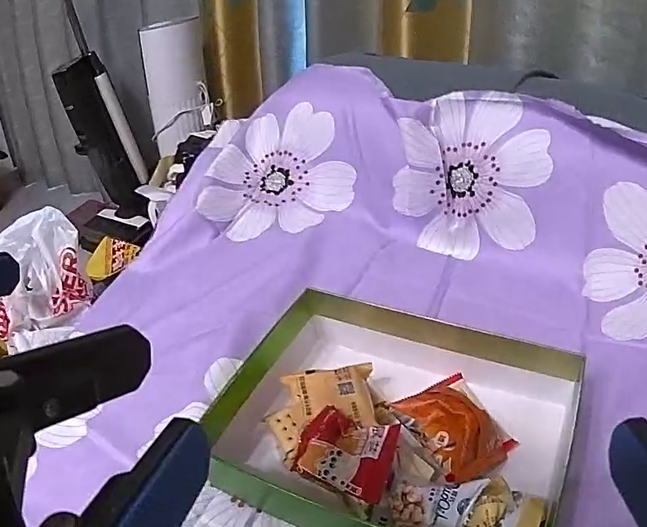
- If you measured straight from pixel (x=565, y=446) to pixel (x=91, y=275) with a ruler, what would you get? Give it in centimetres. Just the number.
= 120.5
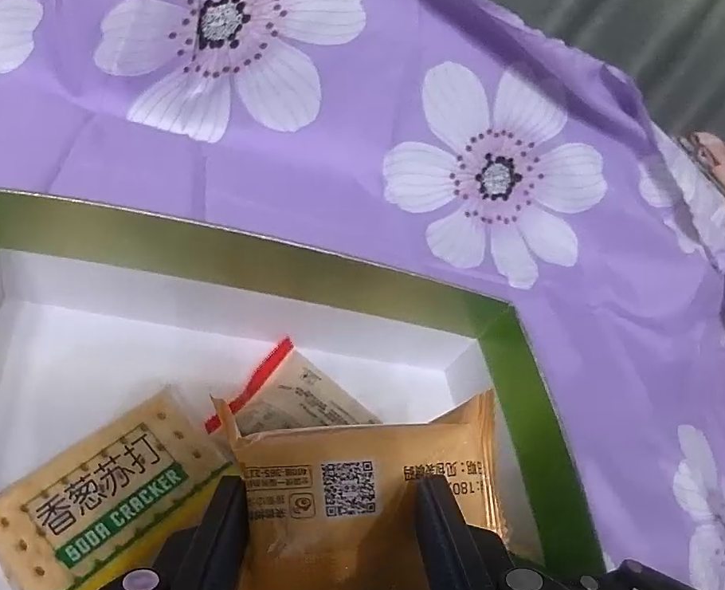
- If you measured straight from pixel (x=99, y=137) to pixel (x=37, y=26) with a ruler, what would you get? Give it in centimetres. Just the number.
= 14.5
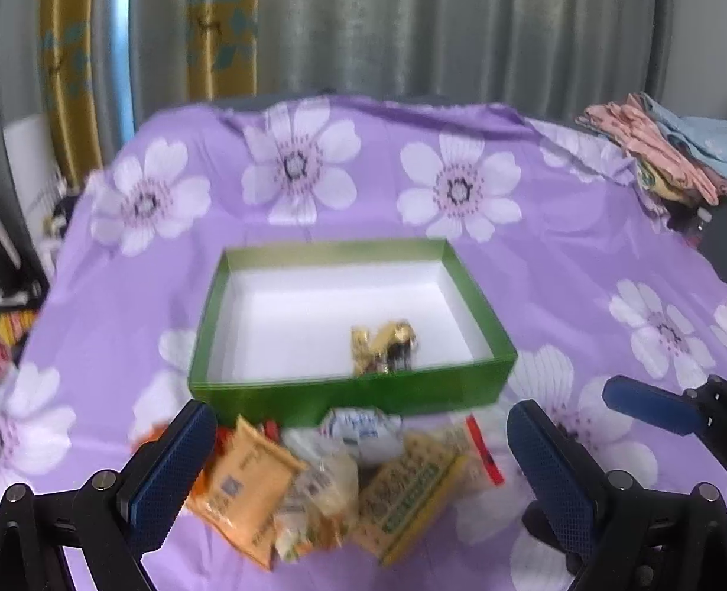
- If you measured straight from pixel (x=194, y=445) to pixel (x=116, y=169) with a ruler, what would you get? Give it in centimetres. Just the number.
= 69.3
